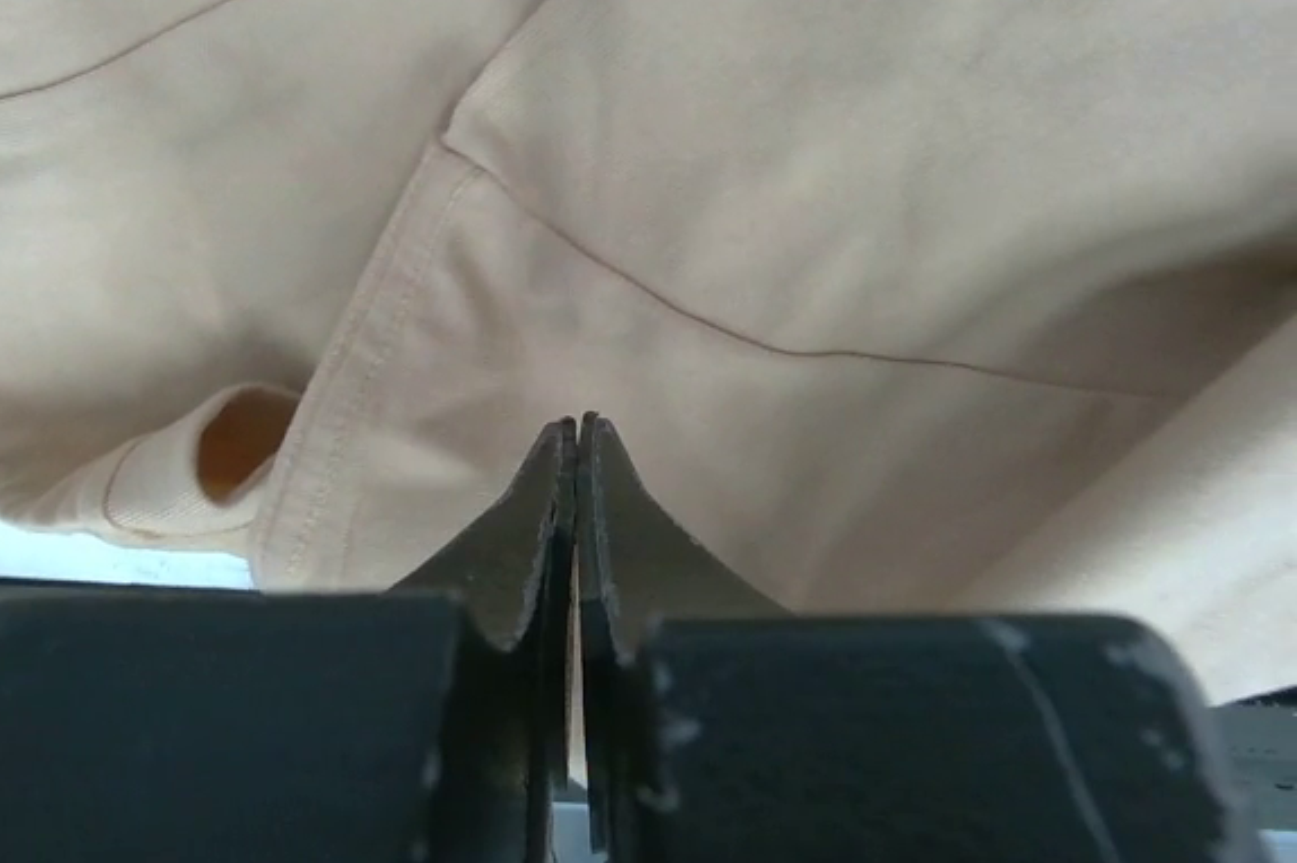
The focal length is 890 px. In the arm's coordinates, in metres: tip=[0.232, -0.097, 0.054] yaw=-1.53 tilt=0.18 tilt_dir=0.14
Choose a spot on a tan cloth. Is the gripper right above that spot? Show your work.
Tan cloth: at (877, 179)
Spot straight below the gripper: (579, 356)
Offset right in the image ≈ 0.050 m
Offset up in the image ≈ 0.036 m
Image right, in the arm's axes = (cos(yaw), sin(yaw)) = (cos(-1.53), sin(-1.53)) = (0.041, -0.999)
Image up, in the arm's axes = (-sin(yaw), cos(yaw)) = (0.999, 0.041)
Move = offset right × image right + offset up × image up = 0.050 × (0.041, -0.999) + 0.036 × (0.999, 0.041) = (0.038, -0.048) m
Target = tip + move = (0.232, -0.097) + (0.038, -0.048) = (0.270, -0.145) m
Distance to move = √(0.038² + (-0.048)²) = 0.061 m
Lined up (within 0.02 m)? 0.061 ≥ 0.02, so no
